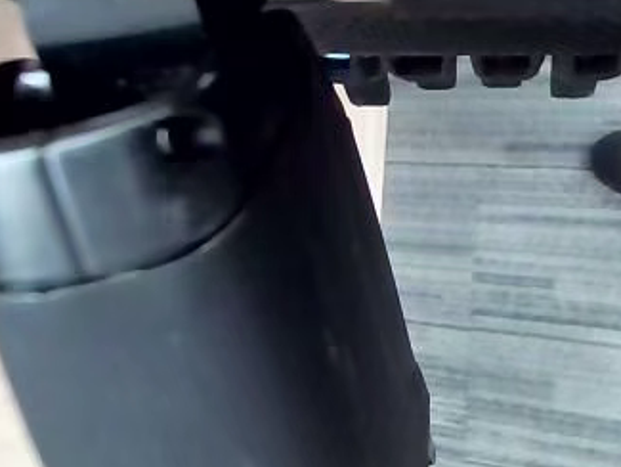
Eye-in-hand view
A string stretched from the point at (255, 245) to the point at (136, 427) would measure 1.0in.
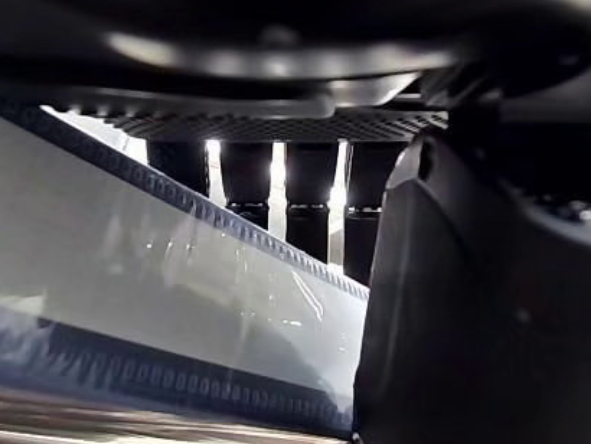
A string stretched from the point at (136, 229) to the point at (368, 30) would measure 1.8in.
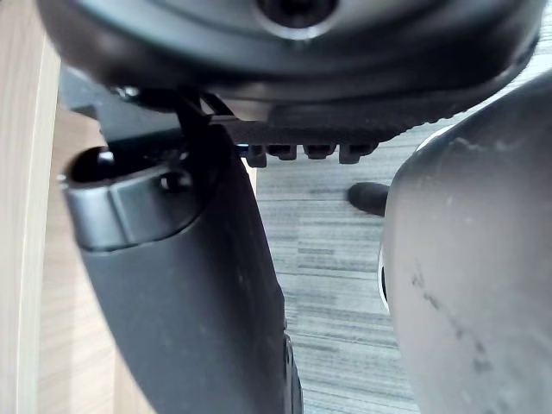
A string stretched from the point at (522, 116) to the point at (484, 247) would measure 1.3in.
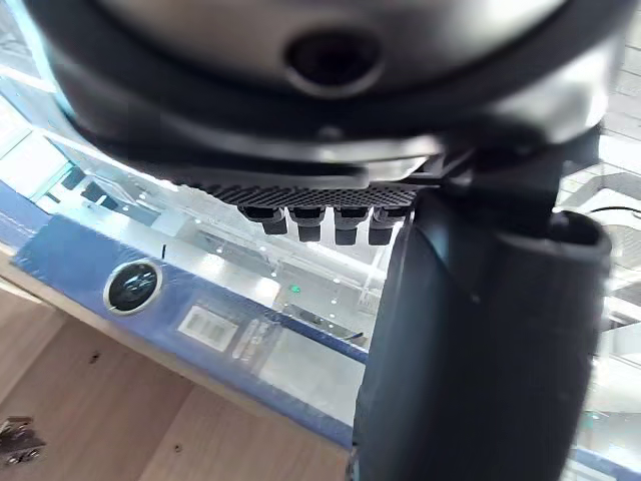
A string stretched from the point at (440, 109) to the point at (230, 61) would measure 1.2in.
